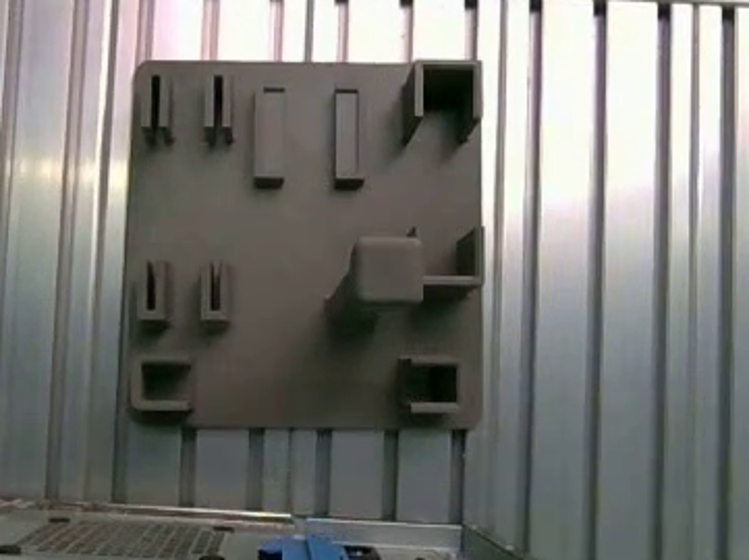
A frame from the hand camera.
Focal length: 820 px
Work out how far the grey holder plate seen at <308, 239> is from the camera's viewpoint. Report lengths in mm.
479 millimetres
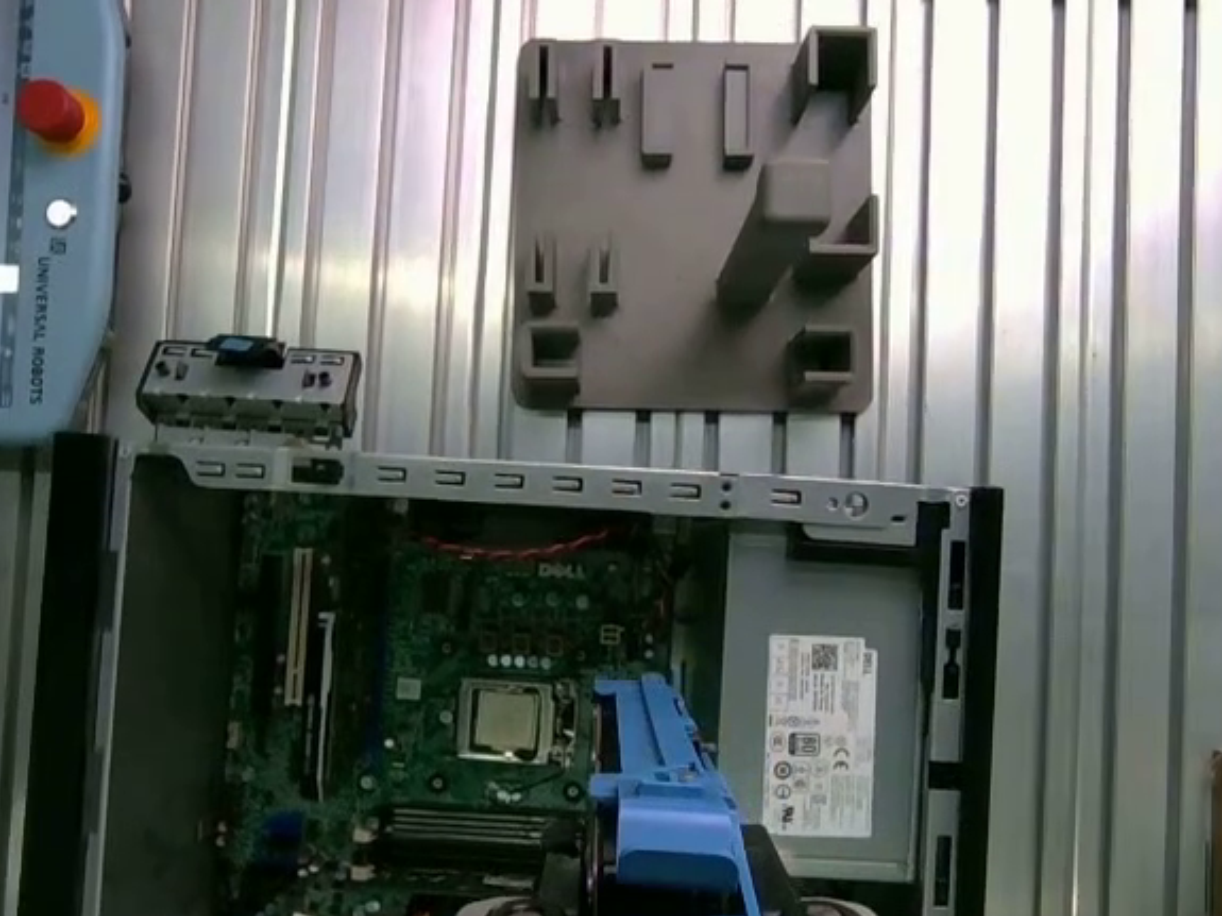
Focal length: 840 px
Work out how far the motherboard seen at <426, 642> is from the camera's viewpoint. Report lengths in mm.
464 millimetres
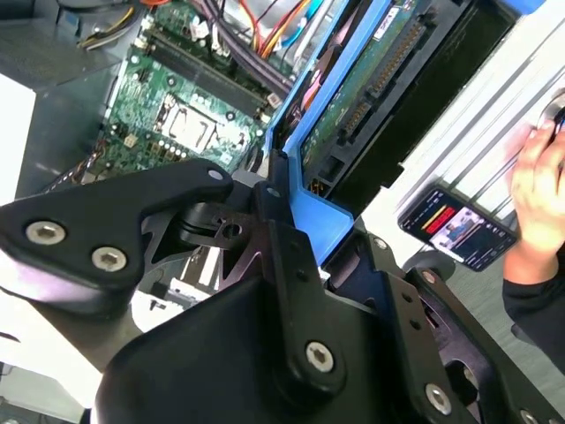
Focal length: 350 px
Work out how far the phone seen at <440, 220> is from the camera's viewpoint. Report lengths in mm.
472 millimetres
